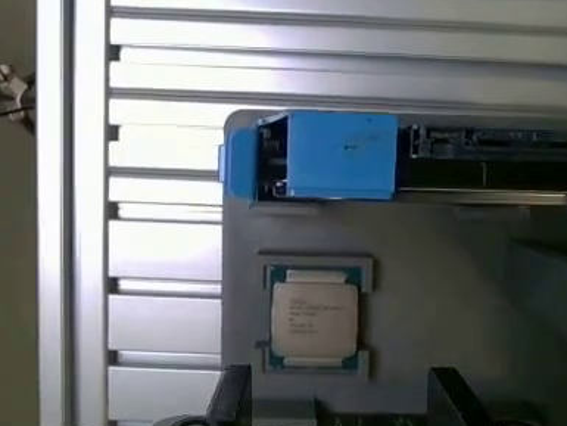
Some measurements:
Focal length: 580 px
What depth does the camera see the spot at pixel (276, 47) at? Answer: 29 centimetres.
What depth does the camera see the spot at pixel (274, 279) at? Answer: 28 centimetres.
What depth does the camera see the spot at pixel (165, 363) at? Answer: 30 centimetres.
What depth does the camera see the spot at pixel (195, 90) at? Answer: 29 centimetres.
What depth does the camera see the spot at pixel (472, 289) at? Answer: 29 centimetres.
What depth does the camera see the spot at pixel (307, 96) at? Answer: 29 centimetres.
